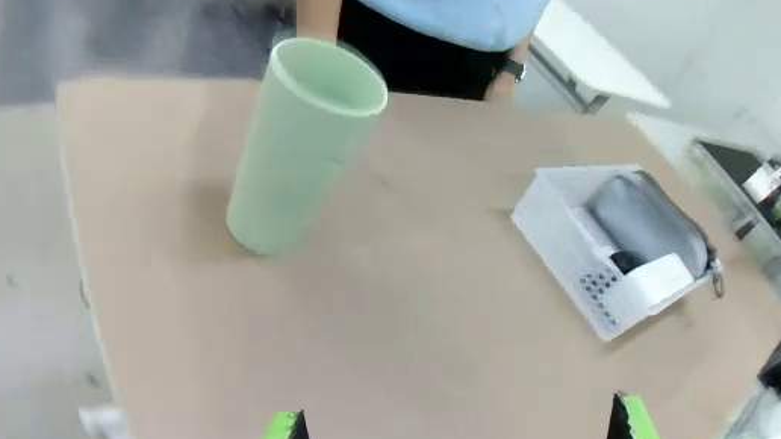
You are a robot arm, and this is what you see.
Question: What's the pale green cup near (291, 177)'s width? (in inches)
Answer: 2.9 in

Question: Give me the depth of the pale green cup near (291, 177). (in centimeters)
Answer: 38.4 cm

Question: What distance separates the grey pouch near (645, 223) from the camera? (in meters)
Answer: 0.720 m

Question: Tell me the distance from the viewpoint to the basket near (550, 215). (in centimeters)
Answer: 61.4 cm

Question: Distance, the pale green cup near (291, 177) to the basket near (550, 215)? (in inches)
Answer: 13.1 in

